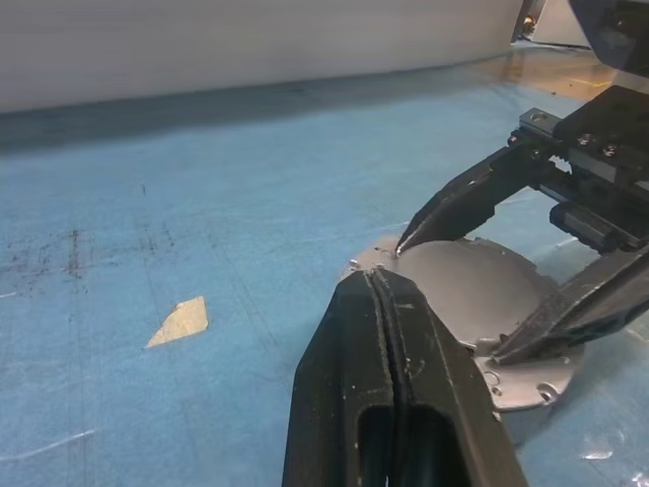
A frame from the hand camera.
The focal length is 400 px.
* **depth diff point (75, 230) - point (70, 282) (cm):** 4.6
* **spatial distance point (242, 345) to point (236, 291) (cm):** 4.1
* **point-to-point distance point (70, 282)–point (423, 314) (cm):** 23.0
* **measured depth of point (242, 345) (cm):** 19.3
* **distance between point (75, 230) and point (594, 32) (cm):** 31.1
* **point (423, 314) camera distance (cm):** 7.6
